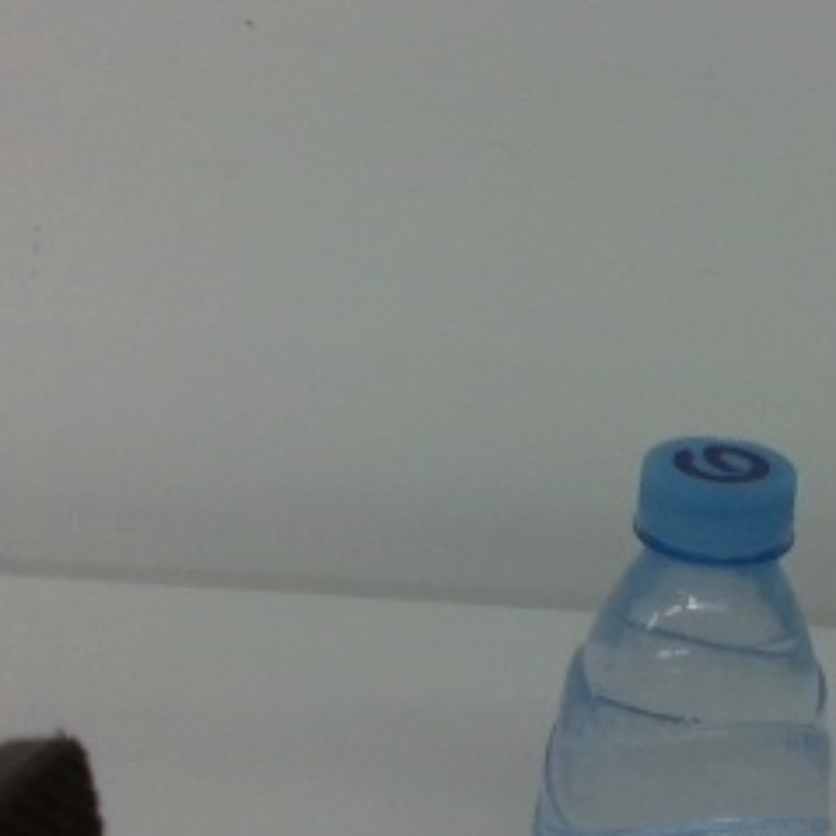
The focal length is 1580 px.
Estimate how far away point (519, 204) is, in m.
0.616
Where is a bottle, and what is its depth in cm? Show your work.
Position in the image: (683, 778)
Edge pixels: (545, 749), (828, 766)
Size in the image = sqrt((828 - 545)**2 + (766 - 749)**2) = 284 px
Physical size ~ 6.5 cm
Depth = focal length * physical size / size in the image = 1580 * 6.5 / 284 = 36.2 cm
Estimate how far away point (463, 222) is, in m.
0.618
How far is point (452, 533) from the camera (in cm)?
66.5
